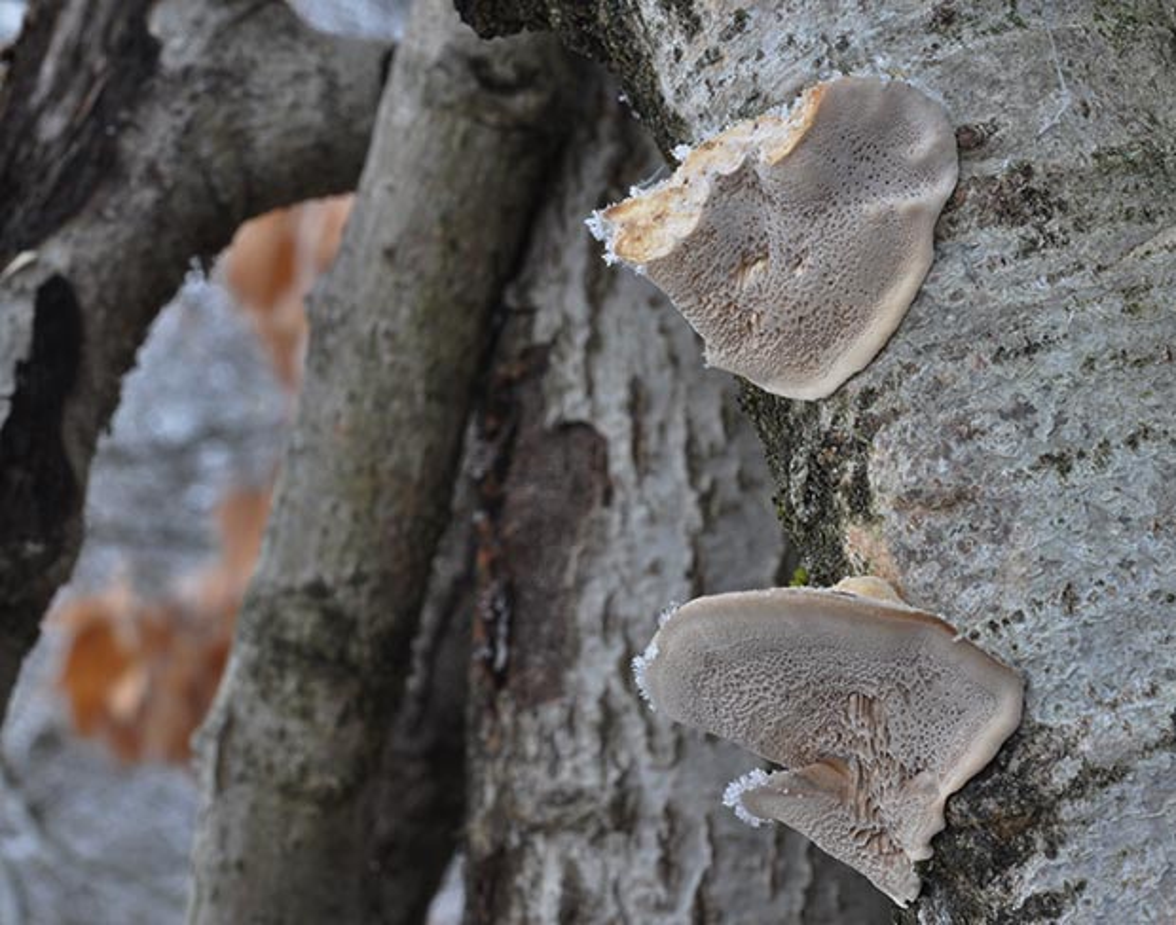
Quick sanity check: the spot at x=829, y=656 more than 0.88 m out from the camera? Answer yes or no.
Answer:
No
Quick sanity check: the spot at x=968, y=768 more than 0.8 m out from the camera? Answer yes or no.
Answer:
No
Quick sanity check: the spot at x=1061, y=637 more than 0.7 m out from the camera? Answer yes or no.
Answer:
No
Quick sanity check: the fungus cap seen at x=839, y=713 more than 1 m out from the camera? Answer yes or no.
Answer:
No
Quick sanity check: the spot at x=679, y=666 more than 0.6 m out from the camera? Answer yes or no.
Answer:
No
